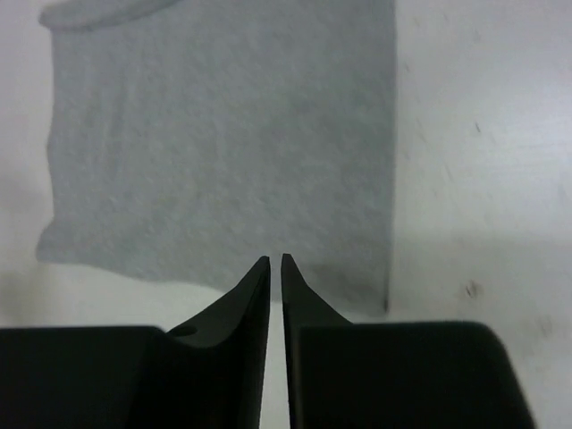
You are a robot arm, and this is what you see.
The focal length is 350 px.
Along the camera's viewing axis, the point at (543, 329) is 157 mm out.
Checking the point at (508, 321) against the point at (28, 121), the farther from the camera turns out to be the point at (28, 121).
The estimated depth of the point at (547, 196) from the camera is 155 mm.
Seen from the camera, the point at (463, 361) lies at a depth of 31 mm.
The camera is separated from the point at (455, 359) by 31 mm.
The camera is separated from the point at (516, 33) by 160 mm.
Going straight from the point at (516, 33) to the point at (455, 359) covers 185 mm.
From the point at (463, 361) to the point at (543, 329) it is 165 mm.
